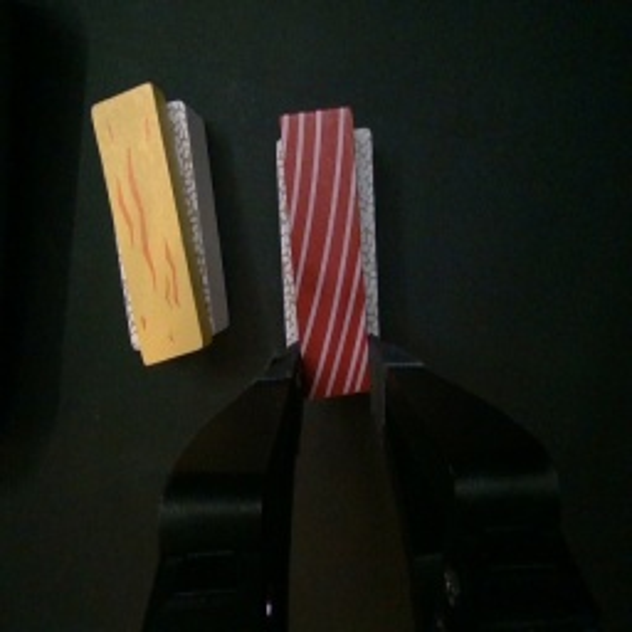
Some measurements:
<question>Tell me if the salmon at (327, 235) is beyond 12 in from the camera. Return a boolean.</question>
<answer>False</answer>
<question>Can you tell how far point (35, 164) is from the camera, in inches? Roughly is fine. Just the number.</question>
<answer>7</answer>
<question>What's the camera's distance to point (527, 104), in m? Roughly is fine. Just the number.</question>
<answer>0.15</answer>
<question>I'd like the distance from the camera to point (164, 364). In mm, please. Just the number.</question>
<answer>179</answer>
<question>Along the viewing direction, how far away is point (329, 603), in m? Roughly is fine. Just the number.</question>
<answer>0.18</answer>
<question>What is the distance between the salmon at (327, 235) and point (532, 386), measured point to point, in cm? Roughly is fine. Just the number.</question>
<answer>10</answer>
